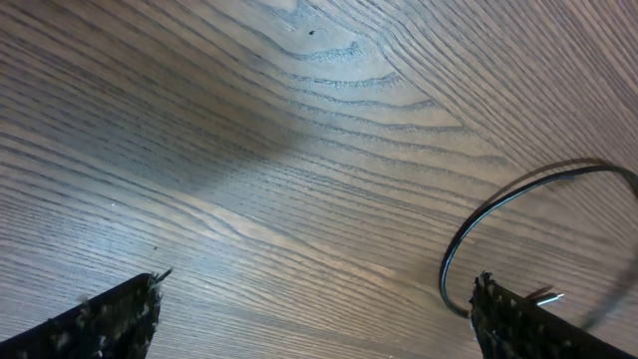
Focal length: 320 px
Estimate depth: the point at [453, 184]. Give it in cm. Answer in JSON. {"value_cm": 23.5}
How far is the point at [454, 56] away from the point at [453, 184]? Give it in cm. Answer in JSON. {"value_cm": 9.0}
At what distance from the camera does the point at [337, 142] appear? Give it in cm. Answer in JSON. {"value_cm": 19.7}
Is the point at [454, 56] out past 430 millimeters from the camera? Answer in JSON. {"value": false}
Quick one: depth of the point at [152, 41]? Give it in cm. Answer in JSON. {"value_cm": 15.1}
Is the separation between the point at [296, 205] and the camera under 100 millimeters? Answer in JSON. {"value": false}
